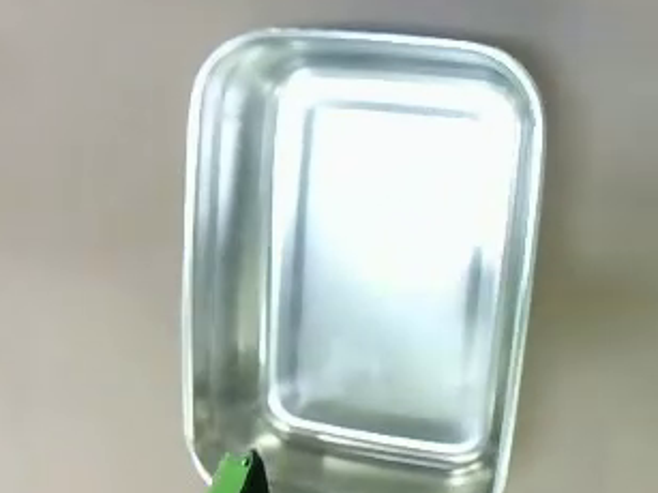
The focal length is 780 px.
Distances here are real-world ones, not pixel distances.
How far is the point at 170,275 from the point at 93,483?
13.3 centimetres

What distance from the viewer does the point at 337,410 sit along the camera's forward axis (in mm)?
339

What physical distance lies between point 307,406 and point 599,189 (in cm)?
15.8

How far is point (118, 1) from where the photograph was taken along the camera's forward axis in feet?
1.122

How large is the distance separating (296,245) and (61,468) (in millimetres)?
197

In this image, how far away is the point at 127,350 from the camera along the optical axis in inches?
14.62

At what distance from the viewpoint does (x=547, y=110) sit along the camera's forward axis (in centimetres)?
29.0

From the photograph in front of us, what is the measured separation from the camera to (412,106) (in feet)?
0.997

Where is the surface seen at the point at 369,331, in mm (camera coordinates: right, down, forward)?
(17, 36, 327)

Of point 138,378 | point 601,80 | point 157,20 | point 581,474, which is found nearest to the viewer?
point 601,80

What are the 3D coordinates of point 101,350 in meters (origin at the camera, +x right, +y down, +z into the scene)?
(-0.115, 0.052, 0.377)

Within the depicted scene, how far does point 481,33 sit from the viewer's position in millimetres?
293

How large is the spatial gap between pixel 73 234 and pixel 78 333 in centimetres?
5.0

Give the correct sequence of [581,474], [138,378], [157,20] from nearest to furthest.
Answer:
1. [581,474]
2. [157,20]
3. [138,378]

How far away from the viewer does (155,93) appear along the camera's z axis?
13.50 inches

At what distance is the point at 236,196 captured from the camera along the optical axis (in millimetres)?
303

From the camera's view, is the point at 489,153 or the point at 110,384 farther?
the point at 110,384

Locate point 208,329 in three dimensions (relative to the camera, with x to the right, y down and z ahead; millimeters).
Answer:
(-47, 32, 300)

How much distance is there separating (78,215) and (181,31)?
10.4 cm

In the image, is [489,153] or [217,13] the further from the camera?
[217,13]

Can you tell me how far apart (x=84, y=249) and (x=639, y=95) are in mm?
263

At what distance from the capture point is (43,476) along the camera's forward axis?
1.337 ft

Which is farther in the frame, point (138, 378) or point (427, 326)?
point (138, 378)
